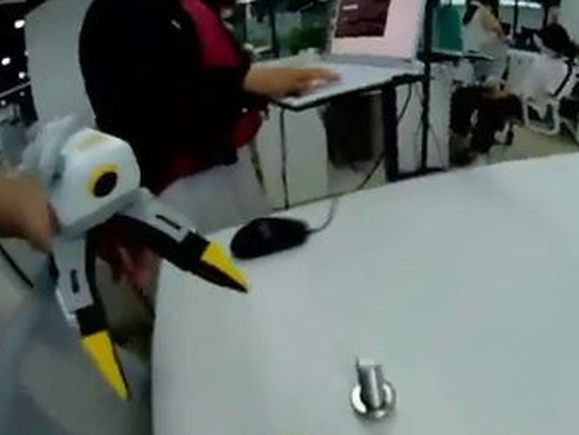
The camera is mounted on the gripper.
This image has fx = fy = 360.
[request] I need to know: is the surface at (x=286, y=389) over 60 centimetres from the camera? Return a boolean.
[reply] False
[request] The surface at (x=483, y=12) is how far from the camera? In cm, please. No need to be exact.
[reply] Around 245 centimetres.
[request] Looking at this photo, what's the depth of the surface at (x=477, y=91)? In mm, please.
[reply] Around 1979 millimetres.
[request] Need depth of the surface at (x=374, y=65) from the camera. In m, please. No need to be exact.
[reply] Around 0.71 metres.
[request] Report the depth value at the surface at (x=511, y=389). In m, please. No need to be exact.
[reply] Around 0.24 metres.
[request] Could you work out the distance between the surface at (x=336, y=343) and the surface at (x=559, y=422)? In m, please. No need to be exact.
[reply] Around 0.22 metres.
